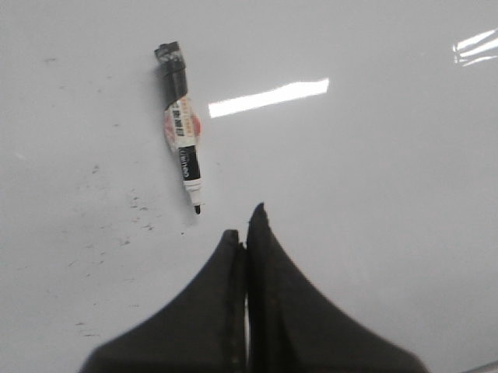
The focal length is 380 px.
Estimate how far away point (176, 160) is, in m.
0.33
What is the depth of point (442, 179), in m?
0.36
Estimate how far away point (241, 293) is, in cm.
9.3
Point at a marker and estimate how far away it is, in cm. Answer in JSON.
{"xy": [182, 124], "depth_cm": 29.7}
